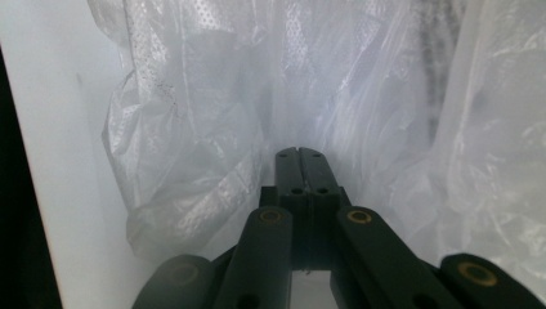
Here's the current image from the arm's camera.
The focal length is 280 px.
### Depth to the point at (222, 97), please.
11.9 centimetres

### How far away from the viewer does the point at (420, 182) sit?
13.4 centimetres

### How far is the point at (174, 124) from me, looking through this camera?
11.9 centimetres

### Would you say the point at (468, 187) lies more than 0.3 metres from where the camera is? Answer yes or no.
no

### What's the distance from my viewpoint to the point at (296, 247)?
8.0 centimetres

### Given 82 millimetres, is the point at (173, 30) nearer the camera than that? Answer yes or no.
no

